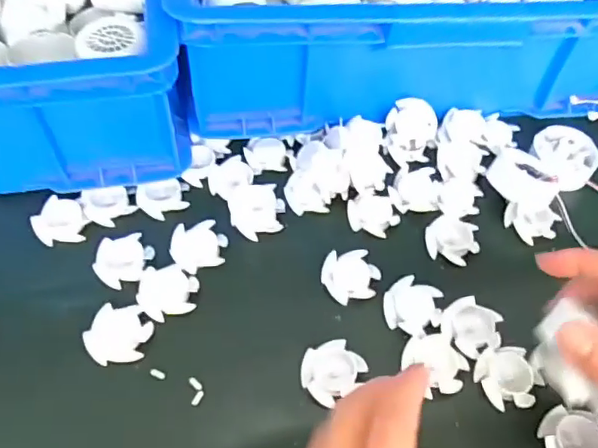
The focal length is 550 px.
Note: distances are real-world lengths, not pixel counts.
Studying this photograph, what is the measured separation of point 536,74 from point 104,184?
0.396 metres

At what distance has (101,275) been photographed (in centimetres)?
39.5

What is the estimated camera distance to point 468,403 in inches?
13.67

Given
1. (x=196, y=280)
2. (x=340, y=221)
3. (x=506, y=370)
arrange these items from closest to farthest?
1. (x=506, y=370)
2. (x=196, y=280)
3. (x=340, y=221)

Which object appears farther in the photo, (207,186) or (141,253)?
(207,186)

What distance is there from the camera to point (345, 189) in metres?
0.435

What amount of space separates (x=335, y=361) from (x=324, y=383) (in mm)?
16

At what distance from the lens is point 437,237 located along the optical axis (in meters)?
0.419

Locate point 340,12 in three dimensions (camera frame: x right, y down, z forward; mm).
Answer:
(30, -150, 382)

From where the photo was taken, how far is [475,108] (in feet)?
1.622

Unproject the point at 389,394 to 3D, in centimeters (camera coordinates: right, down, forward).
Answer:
(4.0, 7.4, 24.0)

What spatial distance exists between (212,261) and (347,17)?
0.662 ft

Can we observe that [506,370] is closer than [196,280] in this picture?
Yes

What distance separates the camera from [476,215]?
44.0 cm

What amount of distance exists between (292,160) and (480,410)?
9.55 inches

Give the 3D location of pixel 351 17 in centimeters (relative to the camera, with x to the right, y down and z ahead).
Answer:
(3.7, -14.7, 38.4)

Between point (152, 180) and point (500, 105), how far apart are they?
12.44 inches

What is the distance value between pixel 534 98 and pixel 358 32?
19.6 centimetres

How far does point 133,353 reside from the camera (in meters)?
0.367

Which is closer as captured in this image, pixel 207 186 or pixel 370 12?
pixel 370 12

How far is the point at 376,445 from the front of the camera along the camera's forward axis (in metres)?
0.223

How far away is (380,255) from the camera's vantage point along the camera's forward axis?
1.374 ft

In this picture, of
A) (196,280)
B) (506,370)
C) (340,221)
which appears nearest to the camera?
(506,370)
